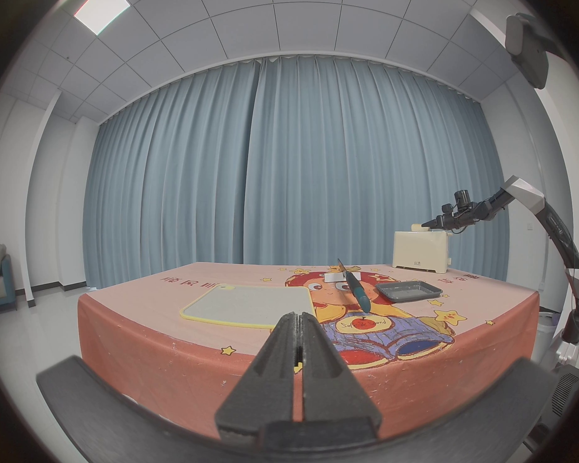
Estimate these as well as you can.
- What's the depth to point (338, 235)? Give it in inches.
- 47.3 inches.
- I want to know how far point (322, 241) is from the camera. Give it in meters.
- 1.207 meters.
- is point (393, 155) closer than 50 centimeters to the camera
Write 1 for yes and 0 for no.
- 0
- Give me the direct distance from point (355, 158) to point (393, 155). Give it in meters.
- 0.361 meters.
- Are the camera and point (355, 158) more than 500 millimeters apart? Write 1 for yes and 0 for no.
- 1
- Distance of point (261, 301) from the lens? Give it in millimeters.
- 338 millimeters.
